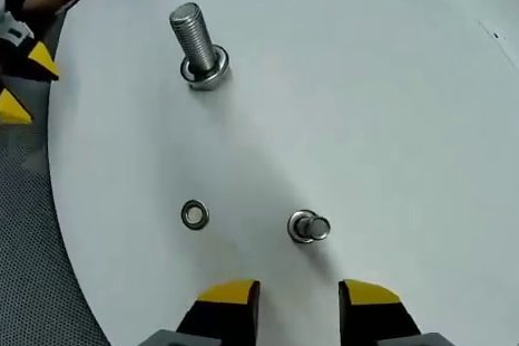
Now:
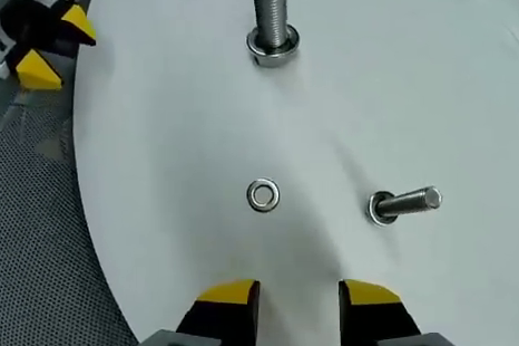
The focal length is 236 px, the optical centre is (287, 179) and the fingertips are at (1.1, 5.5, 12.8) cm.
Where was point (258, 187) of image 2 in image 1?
[190, 207]
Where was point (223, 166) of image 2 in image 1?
[163, 189]
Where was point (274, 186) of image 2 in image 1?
[203, 206]
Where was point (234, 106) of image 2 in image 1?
[172, 131]
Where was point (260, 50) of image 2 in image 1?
[191, 76]
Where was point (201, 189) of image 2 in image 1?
[146, 209]
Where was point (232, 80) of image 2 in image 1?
[171, 105]
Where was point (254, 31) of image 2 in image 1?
[186, 59]
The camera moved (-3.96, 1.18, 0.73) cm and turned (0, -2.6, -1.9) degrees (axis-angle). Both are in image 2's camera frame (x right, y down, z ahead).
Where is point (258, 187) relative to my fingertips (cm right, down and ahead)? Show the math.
In image 1: (190, 207)
Lens distortion: too large to triangulate
Depth: about 14.1 cm
Right of the camera = (x - centre x) * depth / focal length = (258 - 287) * 14.1 / 236 = -1.7 cm
Down from the camera = (y - centre y) * depth / focal length = (187 - 179) * 14.1 / 236 = 0.5 cm
From the fingertips = (right, down, depth) - fingertips = (-1.7, 0.5, 14.1) - (1.1, 5.5, 12.8) = (-2.8, -5.0, 1.3) cm
Between the fingers? no
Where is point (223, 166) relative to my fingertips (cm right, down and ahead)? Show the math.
In image 1: (163, 189)
Lens distortion: too large to triangulate
Depth: about 14.5 cm
Right of the camera: about -4.1 cm
Down from the camera: about -0.8 cm
From the fingertips = (right, down, depth) - fingertips = (-4.1, -0.8, 14.5) - (1.1, 5.5, 12.8) = (-5.2, -6.3, 1.7) cm
Between the fingers? no
